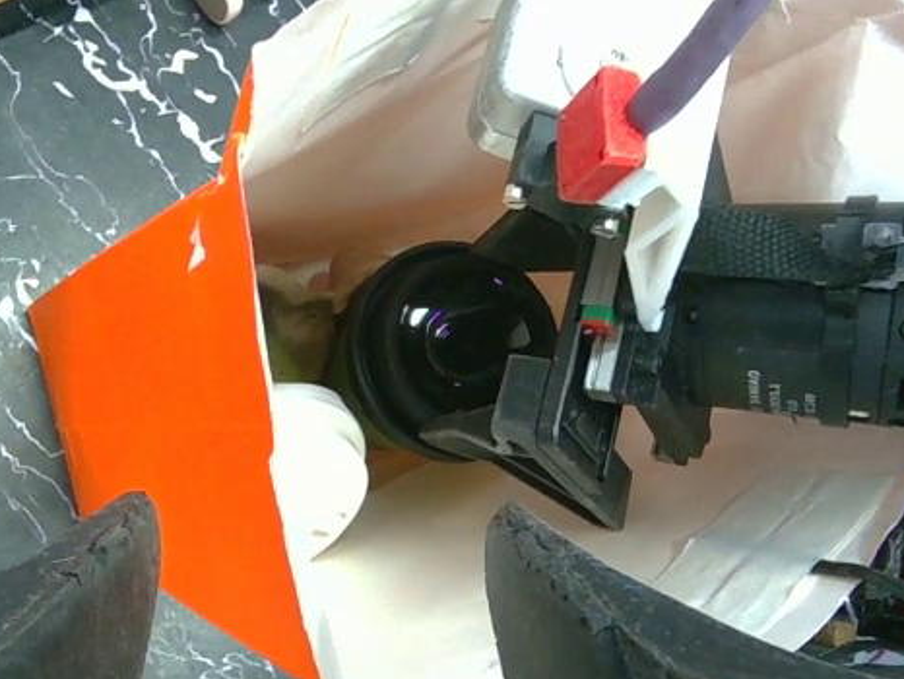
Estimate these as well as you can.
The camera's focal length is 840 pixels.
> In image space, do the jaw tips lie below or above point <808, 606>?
In the camera image, the jaw tips are above point <808, 606>.
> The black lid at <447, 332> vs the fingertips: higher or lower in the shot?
The black lid at <447, 332> is higher in the shot.
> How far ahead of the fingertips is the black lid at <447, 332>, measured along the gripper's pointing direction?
Moving straight along its axis, the tool tip reaches the level of the black lid at <447, 332> after 14.6 cm.
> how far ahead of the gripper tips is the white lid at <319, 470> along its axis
The gripper's remaining advance to be level with the white lid at <319, 470> is 9.9 cm.
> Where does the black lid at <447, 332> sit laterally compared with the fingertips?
Relative to the jaws, the side-to-side position of the black lid at <447, 332> is 4.6 cm to the right.
